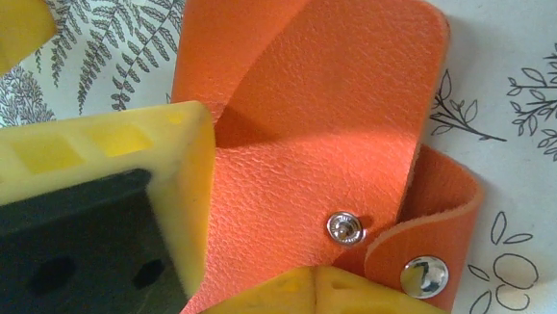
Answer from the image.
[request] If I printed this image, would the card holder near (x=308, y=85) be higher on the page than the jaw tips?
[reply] yes
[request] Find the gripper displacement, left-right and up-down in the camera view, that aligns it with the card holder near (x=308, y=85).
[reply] left by 0.002 metres, up by 0.047 metres
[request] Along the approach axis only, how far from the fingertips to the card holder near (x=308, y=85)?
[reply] approximately 0.014 metres
